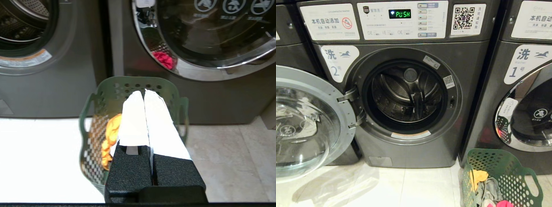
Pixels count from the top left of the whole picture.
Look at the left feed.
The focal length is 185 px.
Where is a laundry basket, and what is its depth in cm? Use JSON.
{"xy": [107, 94], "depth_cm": 68.5}
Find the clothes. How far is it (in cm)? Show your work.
Location: (111, 129)
Edge pixels: (103, 166), (115, 115)
Size in pixels = sqrt((115 - 103)^2 + (166 - 115)^2) = 52 px
Real size: about 20.3 cm
Depth = focal length * real size / size in pixels = 185 * 20.3 / 52 = 72.2 cm
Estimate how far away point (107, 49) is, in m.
0.677
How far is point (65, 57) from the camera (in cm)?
66.0
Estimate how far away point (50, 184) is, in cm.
70.4
